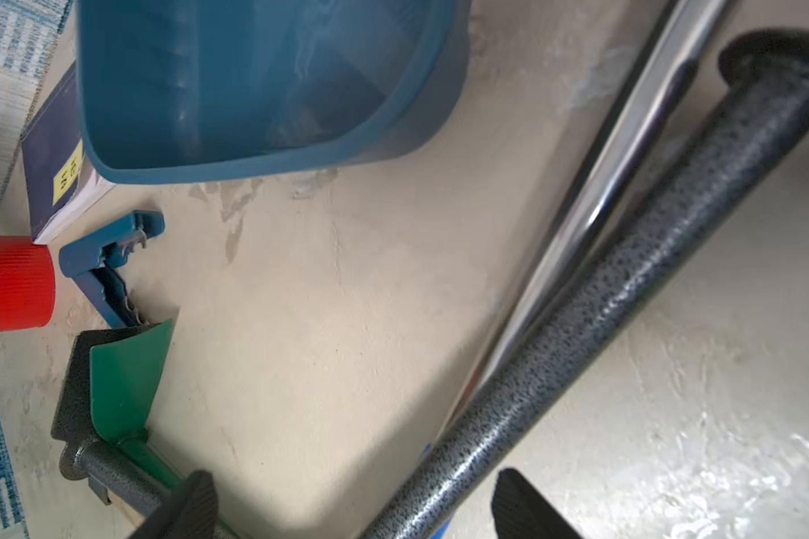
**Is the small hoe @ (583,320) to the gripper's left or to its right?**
right

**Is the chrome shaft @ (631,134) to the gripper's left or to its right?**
right

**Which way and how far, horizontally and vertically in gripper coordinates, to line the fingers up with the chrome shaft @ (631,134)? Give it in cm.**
right: 10.5 centimeters and up: 6.8 centimeters

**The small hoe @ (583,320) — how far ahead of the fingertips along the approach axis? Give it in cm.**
5.1 centimeters

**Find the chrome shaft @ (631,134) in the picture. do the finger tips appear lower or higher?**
lower

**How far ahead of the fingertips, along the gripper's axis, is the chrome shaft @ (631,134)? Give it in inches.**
3.6 inches

